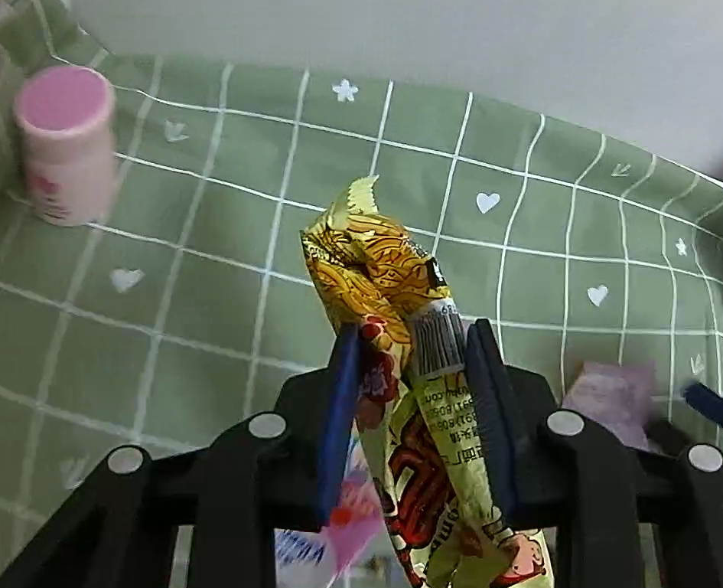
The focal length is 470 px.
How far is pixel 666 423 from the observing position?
276mm

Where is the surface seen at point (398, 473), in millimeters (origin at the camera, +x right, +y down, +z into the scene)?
(9, 47, 117)

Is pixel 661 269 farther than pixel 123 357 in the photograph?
Yes

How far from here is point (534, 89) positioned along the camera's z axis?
256 millimetres

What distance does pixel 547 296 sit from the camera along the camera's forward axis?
0.968 ft

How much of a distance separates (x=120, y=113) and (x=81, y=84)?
0.06 meters

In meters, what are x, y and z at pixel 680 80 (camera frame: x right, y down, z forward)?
(0.209, -0.136, 0.234)

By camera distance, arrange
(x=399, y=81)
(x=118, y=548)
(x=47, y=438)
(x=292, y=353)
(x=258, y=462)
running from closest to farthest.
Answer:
(x=118, y=548) → (x=258, y=462) → (x=47, y=438) → (x=292, y=353) → (x=399, y=81)

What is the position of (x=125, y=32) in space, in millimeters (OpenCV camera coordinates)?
(-149, -151, 229)

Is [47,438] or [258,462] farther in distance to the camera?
[47,438]

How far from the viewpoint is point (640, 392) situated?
28.7 centimetres

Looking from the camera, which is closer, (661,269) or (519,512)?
(519,512)

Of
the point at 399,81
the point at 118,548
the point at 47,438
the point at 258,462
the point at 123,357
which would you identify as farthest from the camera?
the point at 399,81

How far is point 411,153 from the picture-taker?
0.872 ft

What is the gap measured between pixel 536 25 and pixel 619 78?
71 millimetres

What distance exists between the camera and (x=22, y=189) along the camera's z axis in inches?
7.91

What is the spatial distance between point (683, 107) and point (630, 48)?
0.07m

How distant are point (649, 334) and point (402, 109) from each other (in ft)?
0.76

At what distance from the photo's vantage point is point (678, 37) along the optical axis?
208mm

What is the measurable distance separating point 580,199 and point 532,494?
275 mm

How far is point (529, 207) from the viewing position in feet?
0.94

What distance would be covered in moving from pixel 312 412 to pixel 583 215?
10.81 inches

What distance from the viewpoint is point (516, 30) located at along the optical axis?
0.733ft
